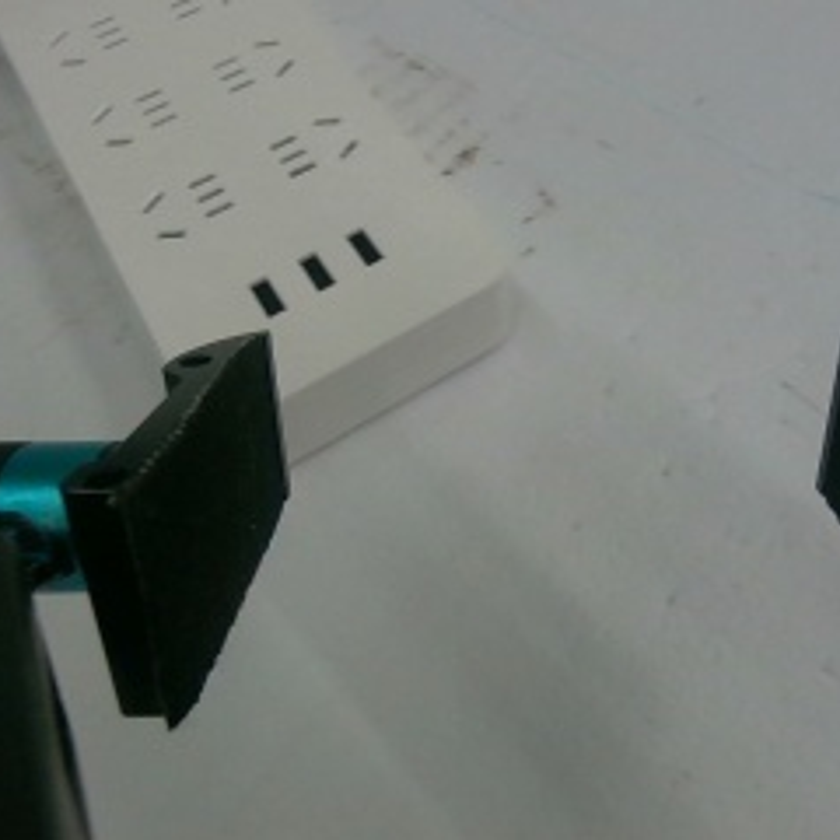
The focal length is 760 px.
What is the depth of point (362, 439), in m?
0.206
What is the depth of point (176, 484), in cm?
8.2
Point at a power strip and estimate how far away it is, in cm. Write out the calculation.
Location: (285, 225)
Edge pixels: (111, 248), (369, 101)
Size in the image = sqrt((369 - 111)**2 + (248 - 101)**2) = 297 px
Actual size ~ 8.3 cm
Depth = focal length * actual size / size in the image = 760 * 8.3 / 297 = 21.2 cm
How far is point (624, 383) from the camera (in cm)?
21.0
